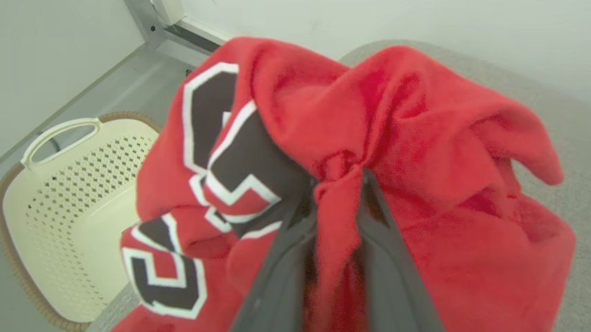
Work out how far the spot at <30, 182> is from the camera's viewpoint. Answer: That's 54.7 centimeters.
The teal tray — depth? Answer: There isn't a teal tray in this view.
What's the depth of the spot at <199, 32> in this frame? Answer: 73.7 centimeters from the camera.
